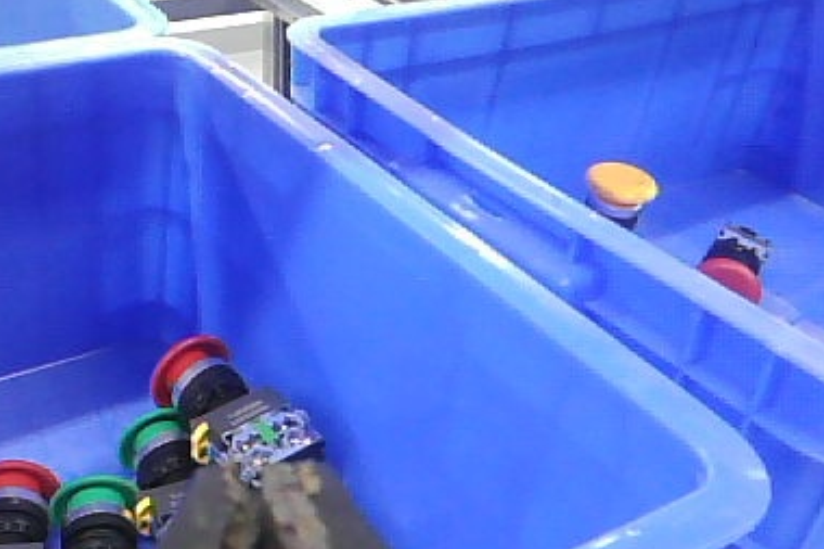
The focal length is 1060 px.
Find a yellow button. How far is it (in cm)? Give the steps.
Pixel: (625, 185)
Opposite edges: (588, 179), (658, 190)
Span in pixels = √((658 - 588)² + (190 - 179)²) = 71 px
Real span ≈ 3.8 cm
Depth = focal length · real span / span in pixels = 1060 · 3.8 / 71 = 56.7 cm
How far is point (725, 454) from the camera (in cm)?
26.9
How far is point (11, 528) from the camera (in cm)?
40.8
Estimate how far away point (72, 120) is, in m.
0.463
